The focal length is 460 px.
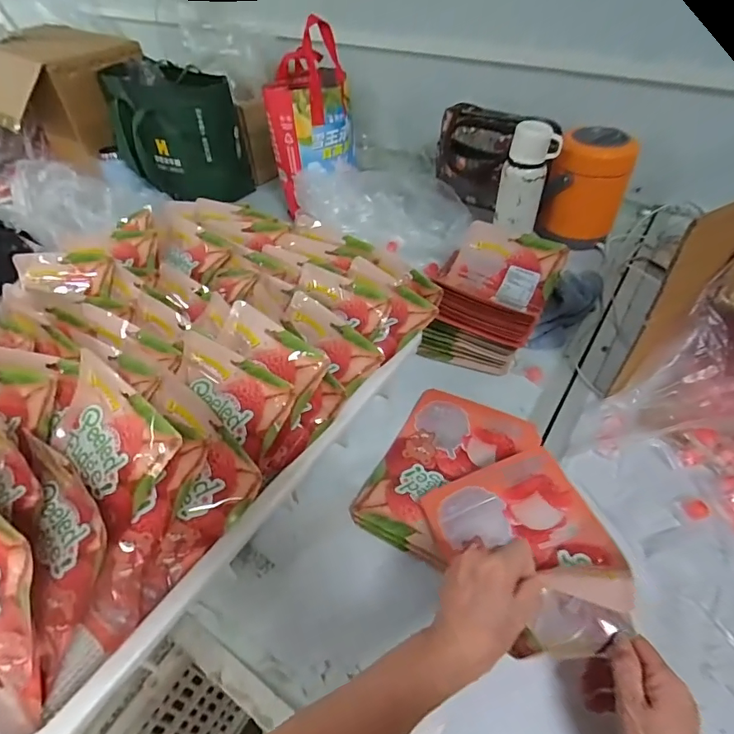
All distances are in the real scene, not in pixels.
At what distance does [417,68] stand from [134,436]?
1210 millimetres

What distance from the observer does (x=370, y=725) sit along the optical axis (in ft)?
0.97

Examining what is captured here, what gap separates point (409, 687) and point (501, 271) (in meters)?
0.63

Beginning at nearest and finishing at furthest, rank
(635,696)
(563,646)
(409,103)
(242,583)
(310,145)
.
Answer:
(635,696), (563,646), (242,583), (310,145), (409,103)

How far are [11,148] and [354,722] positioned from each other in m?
1.66

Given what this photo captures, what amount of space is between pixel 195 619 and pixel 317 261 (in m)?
0.51

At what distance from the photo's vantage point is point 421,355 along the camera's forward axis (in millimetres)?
749

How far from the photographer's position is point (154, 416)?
422 millimetres

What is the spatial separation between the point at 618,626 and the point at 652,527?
0.19 metres

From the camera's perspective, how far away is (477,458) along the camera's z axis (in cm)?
60.2

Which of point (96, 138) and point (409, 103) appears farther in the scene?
point (409, 103)

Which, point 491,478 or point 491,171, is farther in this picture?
point 491,171

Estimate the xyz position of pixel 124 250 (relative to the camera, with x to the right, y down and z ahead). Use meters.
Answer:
(-0.384, -0.184, 0.733)

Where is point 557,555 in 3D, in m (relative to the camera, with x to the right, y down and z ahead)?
(0.194, 0.192, 0.472)

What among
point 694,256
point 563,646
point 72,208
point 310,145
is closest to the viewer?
point 563,646

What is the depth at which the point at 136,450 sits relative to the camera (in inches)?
16.49

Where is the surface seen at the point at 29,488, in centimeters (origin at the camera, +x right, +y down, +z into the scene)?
(-31.4, 11.3, 43.0)

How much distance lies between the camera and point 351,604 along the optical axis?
49.6cm

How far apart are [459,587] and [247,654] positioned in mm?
239

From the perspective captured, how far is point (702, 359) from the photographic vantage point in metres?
0.63

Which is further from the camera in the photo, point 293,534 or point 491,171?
point 491,171

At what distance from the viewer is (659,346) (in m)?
0.62

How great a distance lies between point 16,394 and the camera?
492 millimetres
